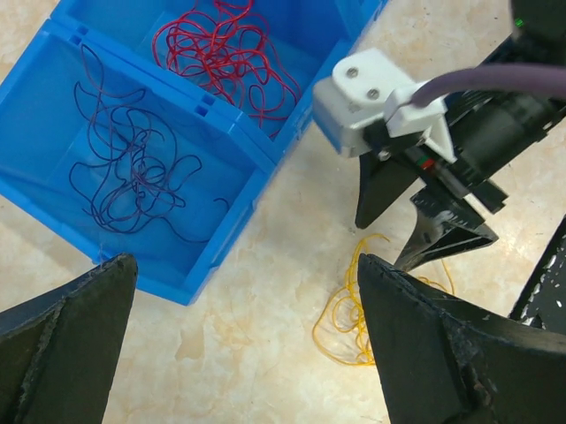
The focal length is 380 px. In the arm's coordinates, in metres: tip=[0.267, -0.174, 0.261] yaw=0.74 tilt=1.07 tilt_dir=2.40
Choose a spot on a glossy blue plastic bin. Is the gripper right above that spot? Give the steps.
Glossy blue plastic bin: at (24, 145)
Spot straight below the gripper: (284, 276)
Offset right in the picture ~ -0.249 m
Offset up in the picture ~ 0.127 m
Picture right, in the arm's axes = (cos(yaw), sin(yaw)) = (cos(0.74), sin(0.74)) = (0.738, 0.674)
Picture up, in the arm's axes = (-sin(yaw), cos(yaw)) = (-0.674, 0.738)
Move = offset right * picture right + offset up * picture up = -0.249 * (0.738, 0.674) + 0.127 * (-0.674, 0.738) = (-0.269, -0.074) m
Goal = tip + move = (0.267, -0.174) + (-0.269, -0.074) = (-0.002, -0.248) m
Length of the move = sqrt((-0.269)**2 + (-0.074)**2) = 0.279 m
Lined up (within 0.02 m)? 0.279 >= 0.02, so no
